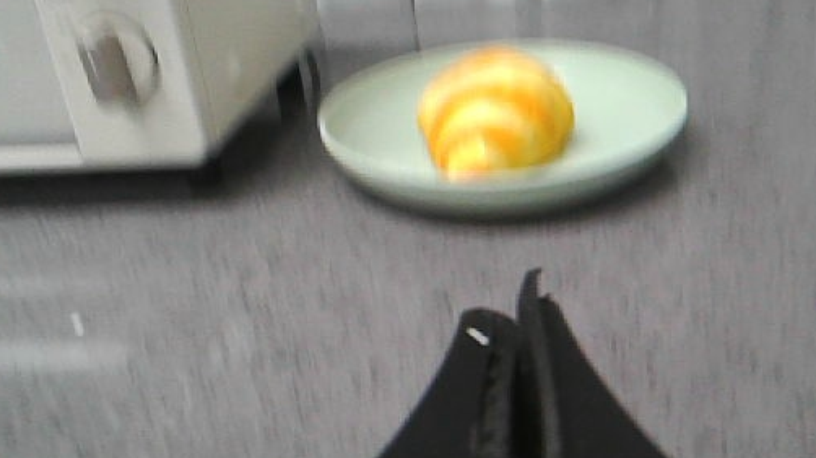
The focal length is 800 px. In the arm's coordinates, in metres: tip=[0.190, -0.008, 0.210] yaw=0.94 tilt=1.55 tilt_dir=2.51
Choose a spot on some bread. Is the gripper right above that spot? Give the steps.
Bread: pixel (496, 111)
Where the gripper would land: below the picture
Gap right in the picture ≈ -0.011 m
Gap up in the picture ≈ 0.272 m
Picture right, in the arm's axes = (cos(yaw), sin(yaw)) = (cos(0.94), sin(0.94)) = (0.590, 0.808)
Picture up, in the arm's axes = (-sin(yaw), cos(yaw)) = (-0.808, 0.590)
Move = gap right * picture right + gap up * picture up = -0.011 * (0.590, 0.808) + 0.272 * (-0.808, 0.590) = (-0.226, 0.152) m
Target = tip + move = (0.190, -0.008) + (-0.226, 0.152) = (-0.036, 0.144) m
Distance to move = sqrt((-0.226)^2 + 0.152^2) = 0.272 m
Lined up (within 0.02 m)? 0.272 >= 0.02, so no
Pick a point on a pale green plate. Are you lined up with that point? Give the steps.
Pale green plate: pixel (629, 101)
Where the gripper would land: below the picture
Gap right in the picture ≈ 0.063 m
Gap up in the picture ≈ 0.348 m
Picture right, in the arm's axes = (cos(yaw), sin(yaw)) = (cos(0.94), sin(0.94)) = (0.590, 0.808)
Picture up, in the arm's axes = (-sin(yaw), cos(yaw)) = (-0.808, 0.590)
Move = gap right * picture right + gap up * picture up = 0.063 * (0.590, 0.808) + 0.348 * (-0.808, 0.590) = (-0.244, 0.256) m
Target = tip + move = (0.190, -0.008) + (-0.244, 0.256) = (-0.054, 0.248) m
Distance to move = sqrt((-0.244)^2 + 0.256^2) = 0.354 m
Lined up (within 0.02 m)? 0.354 >= 0.02, so no
